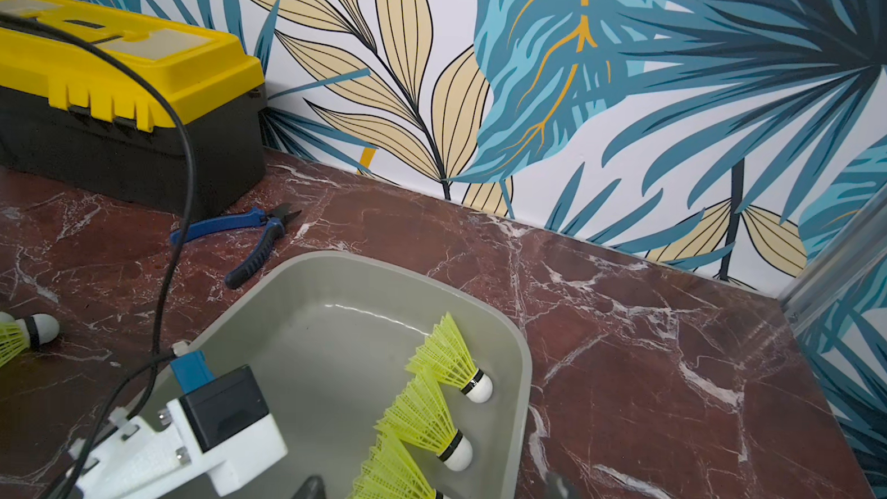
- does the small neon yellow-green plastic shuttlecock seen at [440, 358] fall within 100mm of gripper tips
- No.
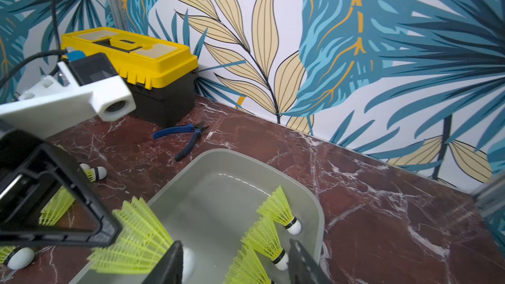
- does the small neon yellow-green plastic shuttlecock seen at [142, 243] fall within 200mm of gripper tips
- Yes.
